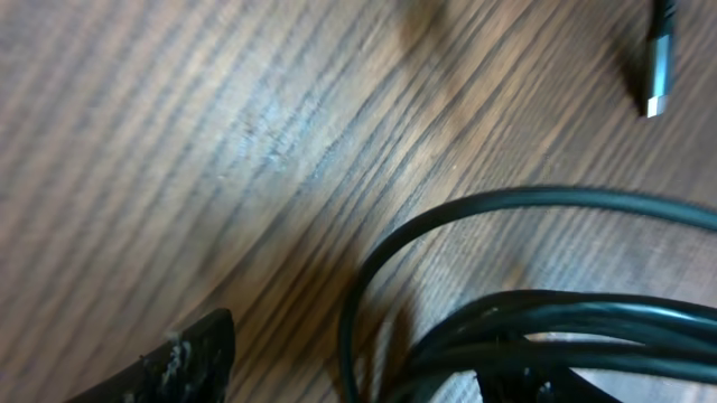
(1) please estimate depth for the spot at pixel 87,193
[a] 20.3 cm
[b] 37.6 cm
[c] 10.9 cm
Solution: c
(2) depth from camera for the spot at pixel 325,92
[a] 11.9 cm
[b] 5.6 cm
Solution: a
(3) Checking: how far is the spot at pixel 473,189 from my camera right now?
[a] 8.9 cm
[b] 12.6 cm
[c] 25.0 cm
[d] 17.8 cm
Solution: b
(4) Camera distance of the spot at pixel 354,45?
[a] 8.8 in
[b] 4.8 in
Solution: b
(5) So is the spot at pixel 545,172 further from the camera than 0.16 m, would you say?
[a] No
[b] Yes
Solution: a
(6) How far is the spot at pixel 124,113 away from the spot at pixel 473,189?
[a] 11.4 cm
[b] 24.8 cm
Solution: a
